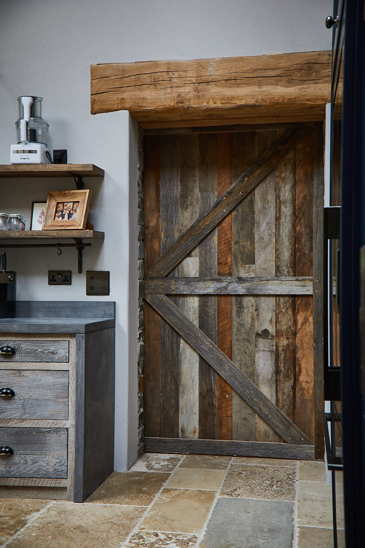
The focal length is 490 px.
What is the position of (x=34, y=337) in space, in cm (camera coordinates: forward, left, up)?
(241, 72, -31)

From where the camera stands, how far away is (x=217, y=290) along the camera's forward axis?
10.1 feet

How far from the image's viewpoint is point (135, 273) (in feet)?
9.79

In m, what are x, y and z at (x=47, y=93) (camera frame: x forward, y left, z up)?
(2.91, 0.80, 1.07)

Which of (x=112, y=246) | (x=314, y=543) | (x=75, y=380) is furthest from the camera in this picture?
(x=112, y=246)

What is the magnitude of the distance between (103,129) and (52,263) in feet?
2.76

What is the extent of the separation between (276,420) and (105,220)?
1586mm

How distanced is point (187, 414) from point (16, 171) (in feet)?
5.84

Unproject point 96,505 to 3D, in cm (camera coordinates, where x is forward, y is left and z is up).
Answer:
(230, 40, -108)

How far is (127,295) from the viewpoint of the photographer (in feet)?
9.25

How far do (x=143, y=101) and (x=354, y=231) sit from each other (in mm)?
2166

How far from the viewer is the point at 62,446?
235cm

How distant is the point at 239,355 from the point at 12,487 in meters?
1.46

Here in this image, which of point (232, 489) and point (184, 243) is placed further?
point (184, 243)

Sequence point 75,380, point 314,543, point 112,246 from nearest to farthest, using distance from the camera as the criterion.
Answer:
point 314,543, point 75,380, point 112,246

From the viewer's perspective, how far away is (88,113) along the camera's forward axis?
2867mm

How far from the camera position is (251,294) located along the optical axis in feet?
9.96

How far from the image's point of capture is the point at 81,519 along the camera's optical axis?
85.0 inches

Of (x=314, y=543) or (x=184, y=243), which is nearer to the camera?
(x=314, y=543)

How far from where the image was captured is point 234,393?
3.07 m

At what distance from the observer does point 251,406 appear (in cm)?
304

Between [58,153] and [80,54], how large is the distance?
61cm

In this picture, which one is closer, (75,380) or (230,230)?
(75,380)
